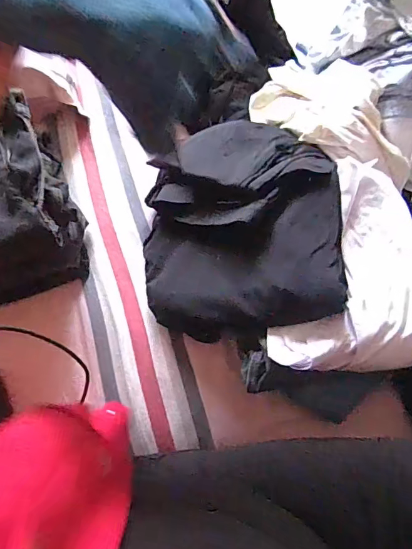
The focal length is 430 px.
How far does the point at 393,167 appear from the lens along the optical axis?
2.166ft

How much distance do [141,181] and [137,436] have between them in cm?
38.8

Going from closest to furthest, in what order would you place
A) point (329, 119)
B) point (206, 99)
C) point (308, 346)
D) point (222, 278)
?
1. point (308, 346)
2. point (222, 278)
3. point (329, 119)
4. point (206, 99)

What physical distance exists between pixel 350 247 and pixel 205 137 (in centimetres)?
27.2

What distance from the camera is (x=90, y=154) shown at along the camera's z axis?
725 mm

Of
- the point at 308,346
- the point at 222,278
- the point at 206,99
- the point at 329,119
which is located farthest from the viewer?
the point at 206,99

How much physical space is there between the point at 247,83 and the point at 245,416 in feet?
1.824

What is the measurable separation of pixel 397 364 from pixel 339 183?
0.238 m

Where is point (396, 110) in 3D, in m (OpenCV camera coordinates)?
(0.287, -0.248, 0.652)

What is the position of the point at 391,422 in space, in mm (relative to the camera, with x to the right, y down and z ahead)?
(221, 177, 517)

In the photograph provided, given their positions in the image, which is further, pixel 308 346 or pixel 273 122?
pixel 273 122

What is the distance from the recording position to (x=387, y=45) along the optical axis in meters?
0.672

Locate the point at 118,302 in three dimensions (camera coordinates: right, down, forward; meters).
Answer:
(-0.127, 0.040, 0.623)

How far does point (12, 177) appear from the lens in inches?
20.89

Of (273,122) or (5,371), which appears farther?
(273,122)

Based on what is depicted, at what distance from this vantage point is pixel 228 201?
577 millimetres

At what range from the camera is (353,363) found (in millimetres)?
495

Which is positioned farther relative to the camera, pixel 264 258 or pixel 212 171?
pixel 212 171

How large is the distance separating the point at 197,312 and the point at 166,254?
0.362 feet

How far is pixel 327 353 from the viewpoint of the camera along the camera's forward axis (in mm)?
481

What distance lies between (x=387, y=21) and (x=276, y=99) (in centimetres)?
19.6

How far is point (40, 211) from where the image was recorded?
0.514 m

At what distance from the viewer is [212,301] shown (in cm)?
54.8
